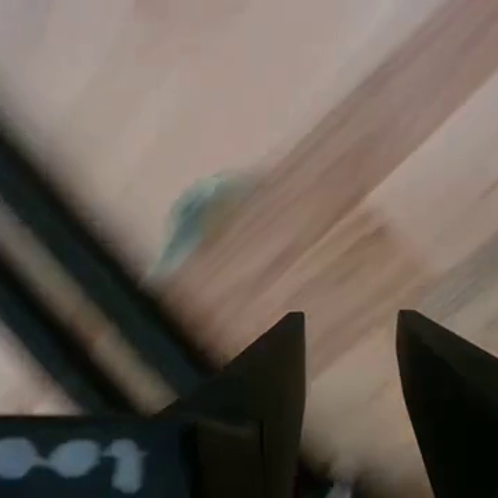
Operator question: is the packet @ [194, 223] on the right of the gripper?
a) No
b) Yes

a

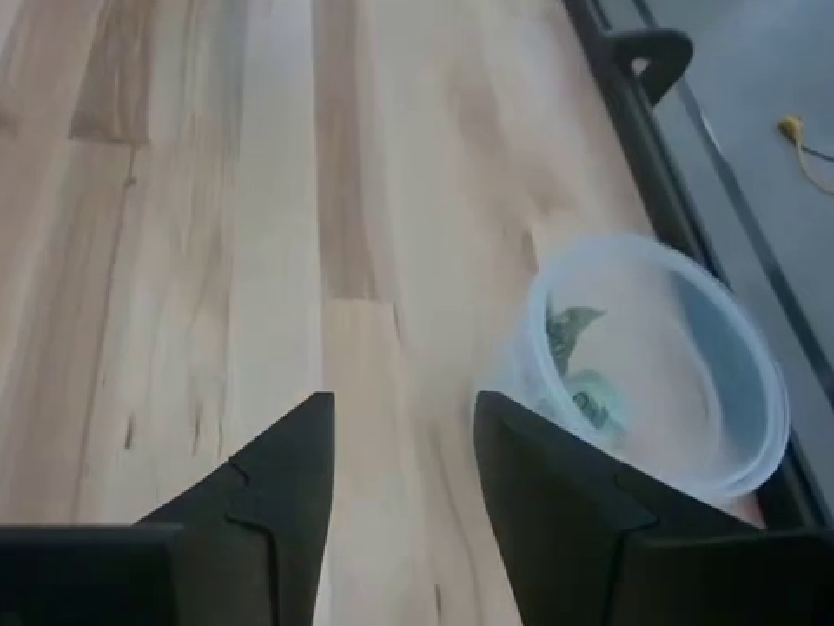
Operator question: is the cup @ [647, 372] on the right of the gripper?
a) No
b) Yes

b

